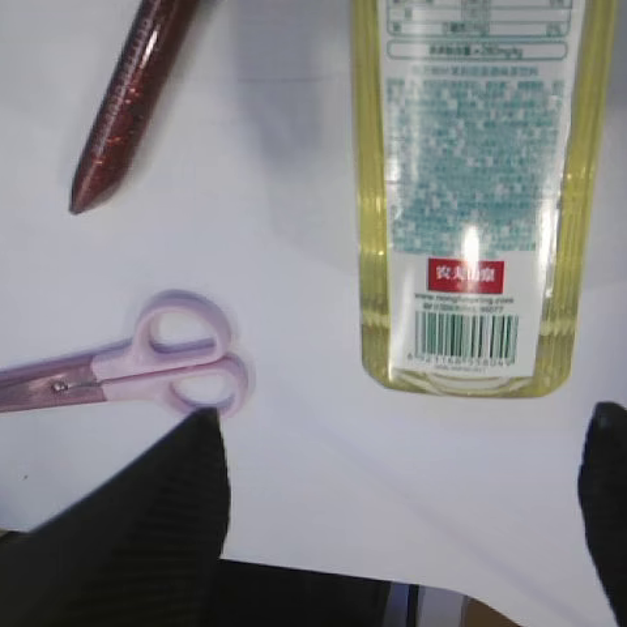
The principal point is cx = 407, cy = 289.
State the position of the bottle relative to the fingertips of the gripper as x, y, z values in millimetres, with the camera axes being x right, y down, z forward.

(15, -47, 23)

What are the components, in millimetres, of the vector that starts at the fingertips and ends at the pink scissors? Use camera axes x right, y down, z forward.

(-105, 4, 126)

